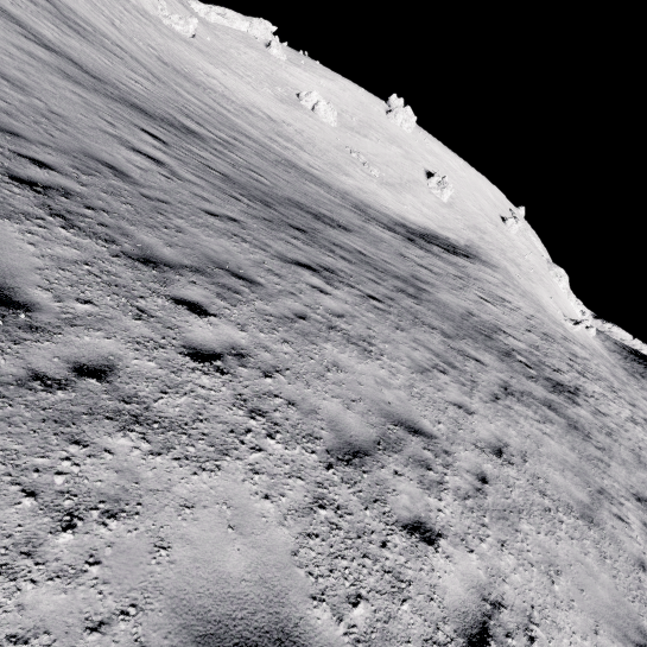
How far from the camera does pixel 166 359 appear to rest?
4.21 meters

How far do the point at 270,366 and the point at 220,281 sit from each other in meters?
2.10

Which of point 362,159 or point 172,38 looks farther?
point 362,159

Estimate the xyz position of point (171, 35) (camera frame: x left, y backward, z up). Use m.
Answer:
(18.32, -46.49, 34.42)

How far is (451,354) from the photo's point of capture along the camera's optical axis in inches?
420

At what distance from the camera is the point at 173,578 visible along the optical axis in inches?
98.3

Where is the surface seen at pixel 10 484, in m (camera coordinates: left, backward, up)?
(2.09, -2.38, -1.08)

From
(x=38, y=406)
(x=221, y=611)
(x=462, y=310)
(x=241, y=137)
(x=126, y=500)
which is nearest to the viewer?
(x=221, y=611)

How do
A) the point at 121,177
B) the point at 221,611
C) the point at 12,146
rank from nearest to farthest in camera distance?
the point at 221,611, the point at 12,146, the point at 121,177

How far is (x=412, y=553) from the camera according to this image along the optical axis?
3984mm

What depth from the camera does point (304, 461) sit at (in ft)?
13.6

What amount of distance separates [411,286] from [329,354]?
31.2 ft

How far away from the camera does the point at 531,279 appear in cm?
7037

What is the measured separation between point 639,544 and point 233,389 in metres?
8.84

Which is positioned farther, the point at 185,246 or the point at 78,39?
the point at 78,39

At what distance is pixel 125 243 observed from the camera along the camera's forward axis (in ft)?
19.0

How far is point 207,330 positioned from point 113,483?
2.59 meters

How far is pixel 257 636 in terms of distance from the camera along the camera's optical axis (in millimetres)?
2522

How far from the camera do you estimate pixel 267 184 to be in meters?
17.8

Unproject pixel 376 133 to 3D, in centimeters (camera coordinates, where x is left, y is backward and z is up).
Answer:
(-956, -7175, 3447)

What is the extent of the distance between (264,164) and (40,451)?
73.1 ft

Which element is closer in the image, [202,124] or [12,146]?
[12,146]

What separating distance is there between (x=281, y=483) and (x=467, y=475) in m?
3.57
